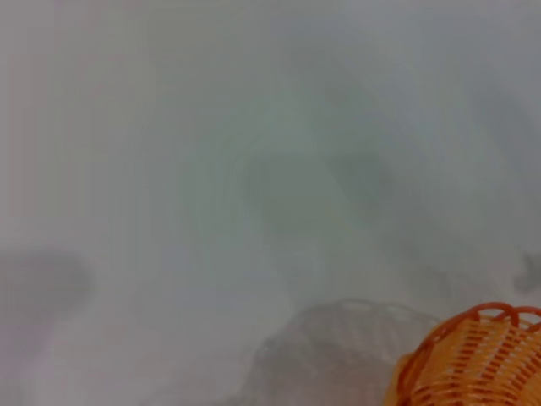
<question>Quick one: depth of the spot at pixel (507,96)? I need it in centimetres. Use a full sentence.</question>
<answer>In camera coordinates, the spot at pixel (507,96) has a depth of 47.4 centimetres.</answer>
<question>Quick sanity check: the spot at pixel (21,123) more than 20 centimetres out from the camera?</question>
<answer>yes</answer>
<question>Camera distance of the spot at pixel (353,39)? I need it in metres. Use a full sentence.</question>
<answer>In this image, the depth of the spot at pixel (353,39) is roughly 0.415 metres.</answer>
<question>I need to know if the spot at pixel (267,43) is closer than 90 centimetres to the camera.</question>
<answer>yes</answer>
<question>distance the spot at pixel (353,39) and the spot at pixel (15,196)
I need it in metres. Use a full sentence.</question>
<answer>Going straight from the spot at pixel (353,39) to the spot at pixel (15,196) covers 0.277 metres.</answer>
